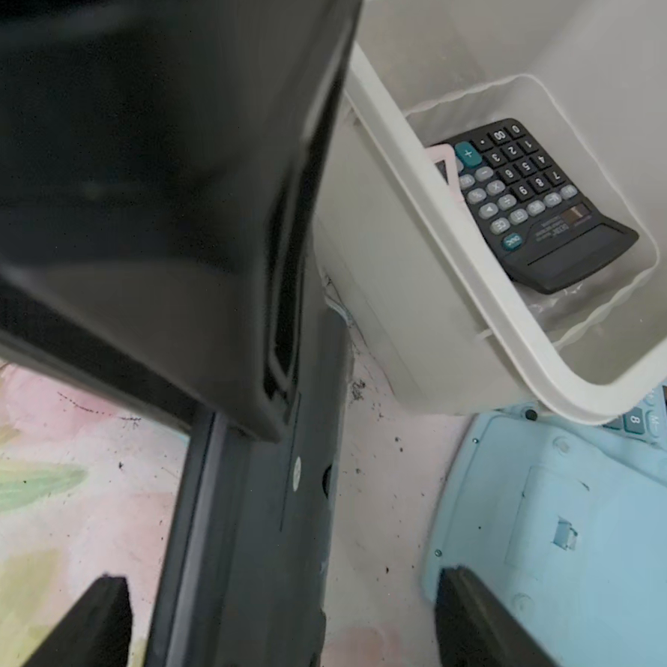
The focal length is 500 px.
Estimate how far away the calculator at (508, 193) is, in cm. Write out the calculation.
Physical size: about 14.2 cm
Edges: (450, 139), (593, 273)
Size in pixels = sqrt((593 - 450)^2 + (273 - 139)^2) = 196 px
Distance = focal length * physical size / size in pixels = 500 * 14.2 / 196 = 36.2 cm
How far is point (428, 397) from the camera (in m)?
0.303
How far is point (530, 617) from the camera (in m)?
0.258
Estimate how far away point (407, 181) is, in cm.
21.1
